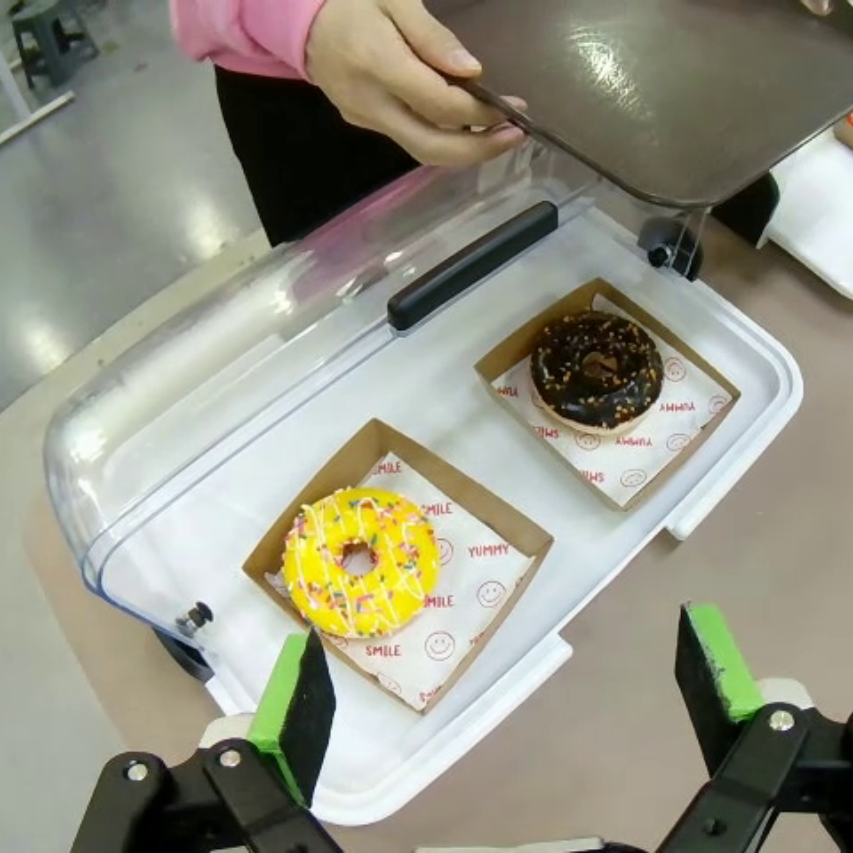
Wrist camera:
[request] For a person facing the camera, which one is on their right, the yellow donut at pixel column 340, row 603 or the chocolate donut at pixel column 597, row 365? Return JSON.
[reply] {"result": "the yellow donut"}
[request] Suppose someone mistakenly exchanged the positions of the yellow donut at pixel column 340, row 603 and the chocolate donut at pixel column 597, row 365. Would the yellow donut at pixel column 340, row 603 end up on the right or left of the chocolate donut at pixel column 597, row 365 from this camera's view? Return JSON.
[reply] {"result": "right"}
